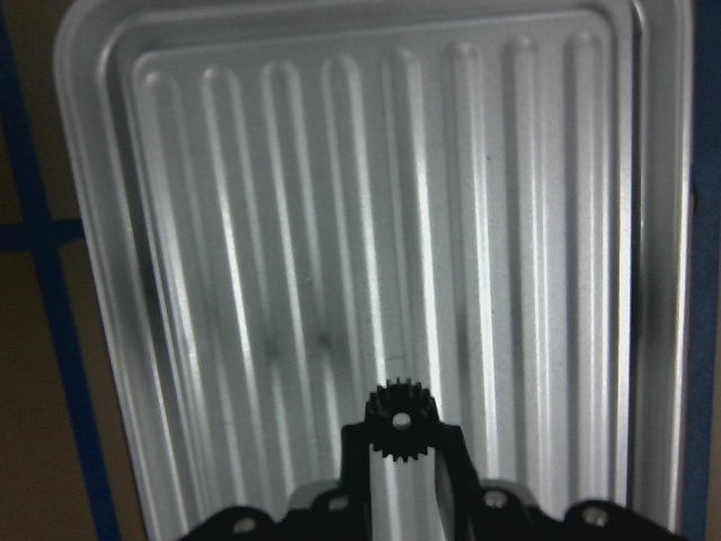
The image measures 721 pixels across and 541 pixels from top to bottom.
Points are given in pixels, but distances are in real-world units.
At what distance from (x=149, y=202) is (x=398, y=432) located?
0.12 m

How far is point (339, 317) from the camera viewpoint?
0.19 m

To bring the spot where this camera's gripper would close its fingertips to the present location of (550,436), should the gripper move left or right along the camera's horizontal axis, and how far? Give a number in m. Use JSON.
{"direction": "right", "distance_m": 0.060}

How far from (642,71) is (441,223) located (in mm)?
83

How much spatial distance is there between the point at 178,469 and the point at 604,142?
0.653 feet

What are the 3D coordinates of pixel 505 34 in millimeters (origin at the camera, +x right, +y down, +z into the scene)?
(47, -78, 173)

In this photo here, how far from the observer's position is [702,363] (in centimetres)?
19.6

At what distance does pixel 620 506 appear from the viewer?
10.8 centimetres

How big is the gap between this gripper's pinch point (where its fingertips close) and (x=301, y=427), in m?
0.06

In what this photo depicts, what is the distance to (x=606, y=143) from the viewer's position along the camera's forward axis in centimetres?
18.0

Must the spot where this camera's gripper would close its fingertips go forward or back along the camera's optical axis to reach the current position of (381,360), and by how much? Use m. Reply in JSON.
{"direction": "forward", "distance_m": 0.036}

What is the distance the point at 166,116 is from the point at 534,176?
12.9 cm

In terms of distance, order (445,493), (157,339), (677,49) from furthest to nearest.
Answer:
(157,339)
(677,49)
(445,493)

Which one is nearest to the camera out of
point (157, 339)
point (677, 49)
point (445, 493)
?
point (445, 493)

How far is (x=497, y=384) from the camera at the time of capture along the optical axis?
197 millimetres

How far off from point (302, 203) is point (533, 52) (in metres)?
0.09

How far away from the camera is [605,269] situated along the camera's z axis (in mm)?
188

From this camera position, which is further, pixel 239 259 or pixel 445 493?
pixel 239 259

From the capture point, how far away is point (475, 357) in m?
0.20

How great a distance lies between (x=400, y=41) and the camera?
0.17m

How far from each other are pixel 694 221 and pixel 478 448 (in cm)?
11.4

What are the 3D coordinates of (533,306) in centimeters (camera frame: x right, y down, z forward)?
(6.2, 1.3, 19.1)

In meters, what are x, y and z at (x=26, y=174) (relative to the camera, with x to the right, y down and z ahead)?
(-0.120, -0.034, 0.186)

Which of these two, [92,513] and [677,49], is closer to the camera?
[677,49]

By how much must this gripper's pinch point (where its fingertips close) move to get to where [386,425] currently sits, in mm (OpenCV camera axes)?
(-5, -12, -6)

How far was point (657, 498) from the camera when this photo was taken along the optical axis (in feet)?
0.67
